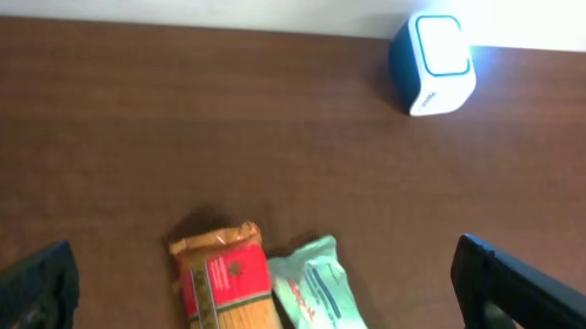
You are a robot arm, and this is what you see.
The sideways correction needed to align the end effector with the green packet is 4.0 cm to the right.
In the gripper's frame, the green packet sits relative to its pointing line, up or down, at 21.9 cm down.
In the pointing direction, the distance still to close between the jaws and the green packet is 19.4 cm.
